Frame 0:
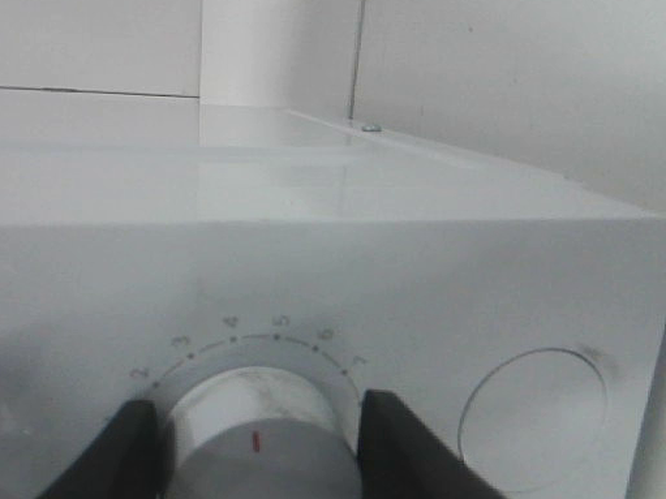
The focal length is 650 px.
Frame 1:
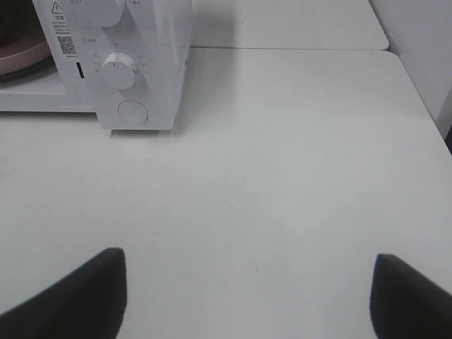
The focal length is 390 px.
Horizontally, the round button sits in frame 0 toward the right.
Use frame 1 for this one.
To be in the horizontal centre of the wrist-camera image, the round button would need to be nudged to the right.
